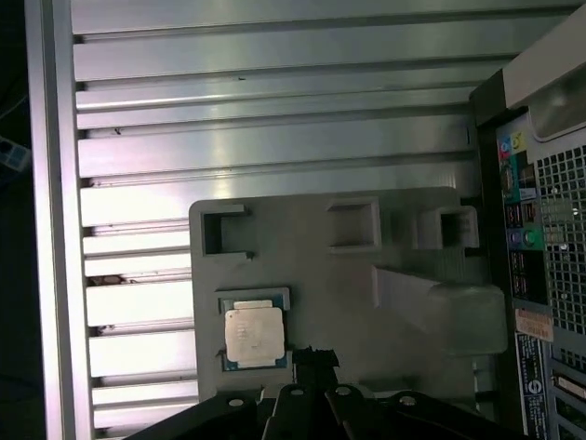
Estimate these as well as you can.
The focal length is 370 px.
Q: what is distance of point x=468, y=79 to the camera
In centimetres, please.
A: 30.8 cm from the camera.
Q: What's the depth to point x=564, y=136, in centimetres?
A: Maybe 22.1 cm.
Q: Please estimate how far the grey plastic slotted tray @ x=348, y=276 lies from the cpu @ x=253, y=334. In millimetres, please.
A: Approximately 85 mm.
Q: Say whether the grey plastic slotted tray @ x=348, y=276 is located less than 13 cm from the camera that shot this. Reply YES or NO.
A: NO
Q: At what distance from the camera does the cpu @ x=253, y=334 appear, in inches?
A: It's about 10.7 in away.
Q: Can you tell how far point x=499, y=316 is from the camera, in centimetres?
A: I'd say 15.2 cm.
